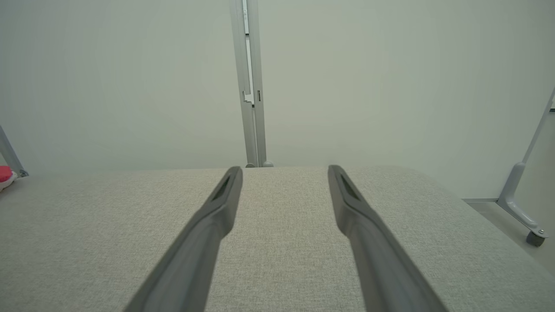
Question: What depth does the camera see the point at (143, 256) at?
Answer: 0.262 meters.

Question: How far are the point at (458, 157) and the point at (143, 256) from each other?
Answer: 0.988 meters.

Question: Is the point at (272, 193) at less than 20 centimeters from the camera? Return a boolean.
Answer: False

